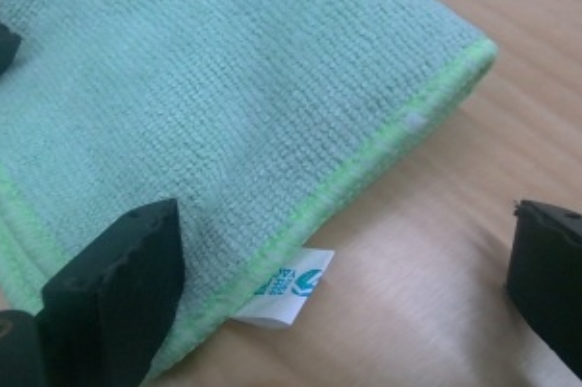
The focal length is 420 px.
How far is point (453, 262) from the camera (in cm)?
10.4
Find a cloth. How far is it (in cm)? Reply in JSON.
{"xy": [191, 93], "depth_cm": 10.0}
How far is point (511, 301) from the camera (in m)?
0.100
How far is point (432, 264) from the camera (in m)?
0.104
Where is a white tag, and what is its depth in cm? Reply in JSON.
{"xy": [288, 291], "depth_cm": 9.1}
